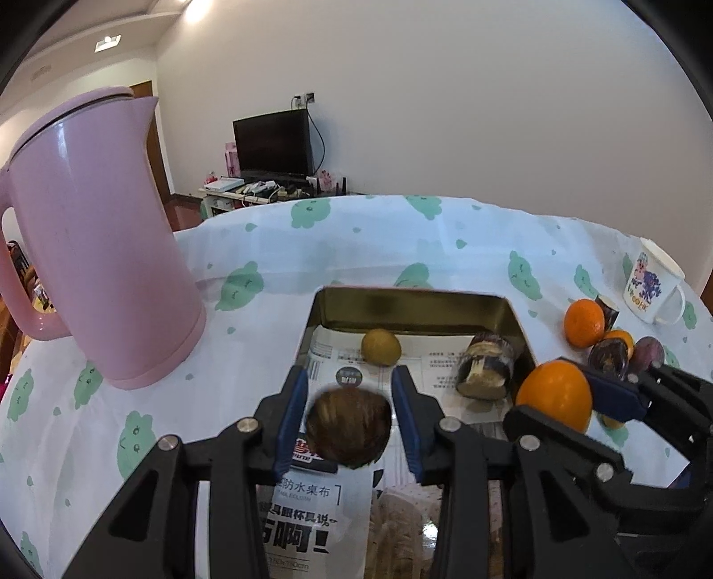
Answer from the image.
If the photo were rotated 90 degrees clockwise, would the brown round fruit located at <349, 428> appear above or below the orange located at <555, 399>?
above
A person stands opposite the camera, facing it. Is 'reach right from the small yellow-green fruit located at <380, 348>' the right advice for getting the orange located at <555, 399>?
no
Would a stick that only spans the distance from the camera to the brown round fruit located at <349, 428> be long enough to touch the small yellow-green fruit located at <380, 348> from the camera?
no
